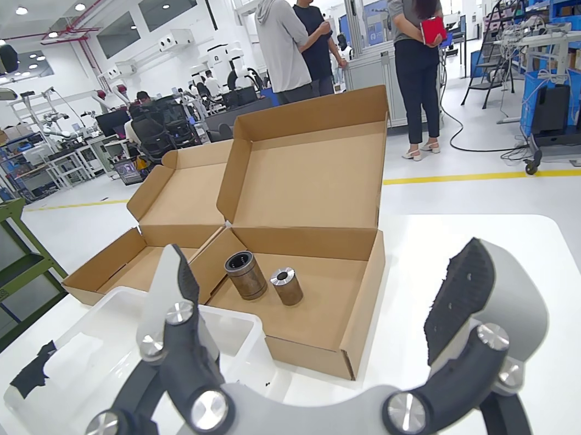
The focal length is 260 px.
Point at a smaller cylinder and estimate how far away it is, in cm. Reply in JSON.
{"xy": [286, 284], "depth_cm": 39.2}
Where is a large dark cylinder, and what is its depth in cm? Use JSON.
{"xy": [244, 278], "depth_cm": 42.2}
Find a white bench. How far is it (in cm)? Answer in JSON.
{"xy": [409, 269], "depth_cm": 42.3}
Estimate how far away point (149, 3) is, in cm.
496.6
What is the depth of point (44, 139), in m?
4.411
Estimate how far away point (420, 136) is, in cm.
217.6
